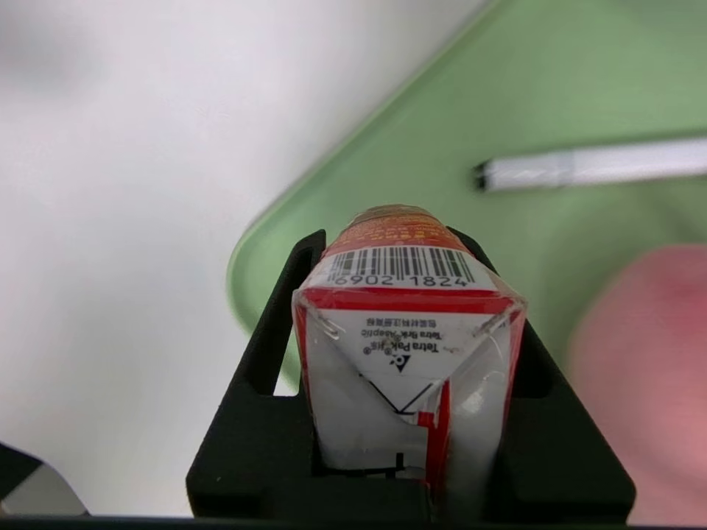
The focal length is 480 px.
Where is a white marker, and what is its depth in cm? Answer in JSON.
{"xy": [637, 164], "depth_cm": 19.9}
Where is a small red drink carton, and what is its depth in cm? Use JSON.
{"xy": [406, 324], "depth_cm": 6.2}
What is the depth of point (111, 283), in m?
0.26
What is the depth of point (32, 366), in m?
0.27
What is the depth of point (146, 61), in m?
0.26
